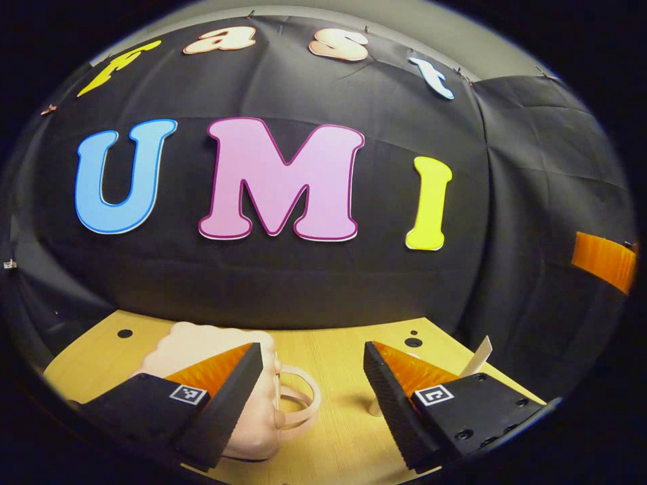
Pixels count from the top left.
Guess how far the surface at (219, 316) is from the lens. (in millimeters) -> 540 millimeters
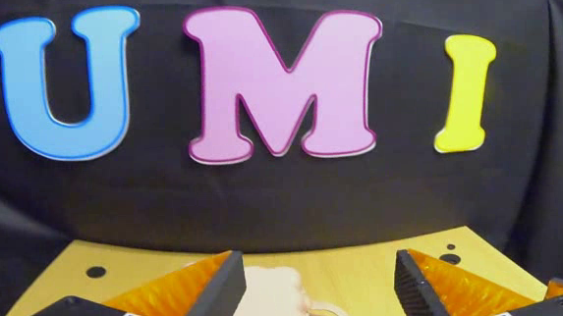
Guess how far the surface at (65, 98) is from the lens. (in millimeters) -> 548 millimeters
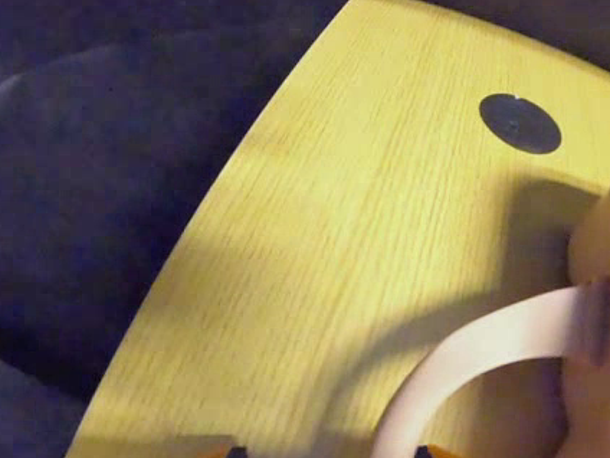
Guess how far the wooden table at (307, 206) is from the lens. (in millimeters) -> 221 millimeters
